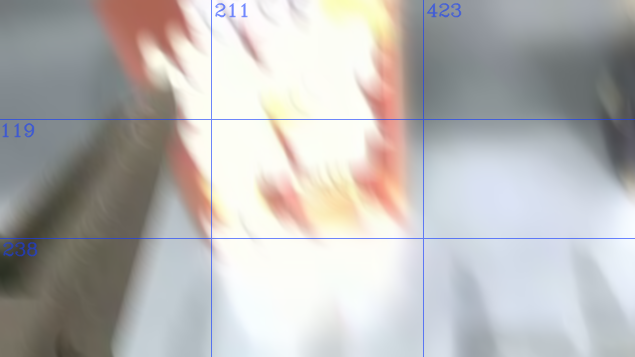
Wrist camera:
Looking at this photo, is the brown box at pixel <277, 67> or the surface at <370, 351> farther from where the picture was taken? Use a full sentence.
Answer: Between the brown box at pixel <277, 67> and the surface at <370, 351>, the object deeper in the scene is the surface at <370, 351>.
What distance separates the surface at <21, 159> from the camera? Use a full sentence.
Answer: The range from the camera to the surface at <21, 159> is 34.5 centimetres.
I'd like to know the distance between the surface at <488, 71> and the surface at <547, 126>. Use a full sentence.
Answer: The distance separating the surface at <488, 71> and the surface at <547, 126> is roughly 5.2 centimetres.
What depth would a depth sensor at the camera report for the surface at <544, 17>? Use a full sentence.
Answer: The estimated depth of the surface at <544, 17> from the camera is 36.7 centimetres.
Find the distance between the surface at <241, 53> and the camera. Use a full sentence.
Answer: The photo places the surface at <241, 53> at a depth of 21.3 centimetres.
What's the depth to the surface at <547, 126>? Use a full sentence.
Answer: The camera's distance to the surface at <547, 126> comes out to 31.2 centimetres.
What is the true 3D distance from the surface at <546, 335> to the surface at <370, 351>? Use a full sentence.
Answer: The distance from the surface at <546, 335> to the surface at <370, 351> is 6.9 centimetres.
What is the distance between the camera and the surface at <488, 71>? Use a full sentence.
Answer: The estimated depth of the surface at <488, 71> from the camera is 34.3 centimetres.
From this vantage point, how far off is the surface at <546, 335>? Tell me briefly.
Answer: The depth at the surface at <546, 335> is 24.5 centimetres.
